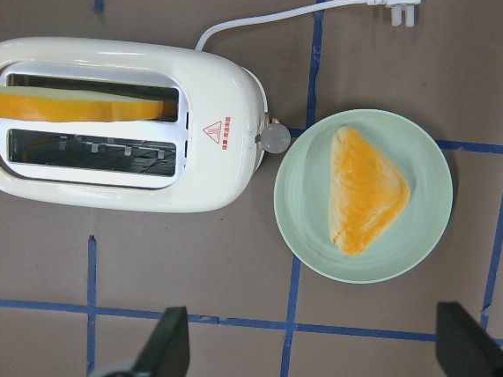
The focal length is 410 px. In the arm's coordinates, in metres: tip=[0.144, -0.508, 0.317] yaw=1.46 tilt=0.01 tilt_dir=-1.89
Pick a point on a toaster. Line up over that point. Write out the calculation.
Toaster: pixel (129, 193)
Spot straight below the gripper: (294, 191)
Error right in the picture ~ -0.132 m
Error up in the picture ~ 0.025 m
Picture right, in the arm's axes = (cos(yaw), sin(yaw)) = (cos(1.46), sin(1.46)) = (0.111, 0.994)
Picture up, in the arm's axes = (-sin(yaw), cos(yaw)) = (-0.994, 0.111)
Move = error right * picture right + error up * picture up = -0.132 * (0.111, 0.994) + 0.025 * (-0.994, 0.111) = (-0.040, -0.128) m
Goal = tip + move = (0.144, -0.508) + (-0.040, -0.128) = (0.104, -0.636) m
Length of the move = sqrt((-0.040)**2 + (-0.128)**2) = 0.134 m
Lined up to begin with (within 0.02 m)? 0.134 >= 0.02, so no
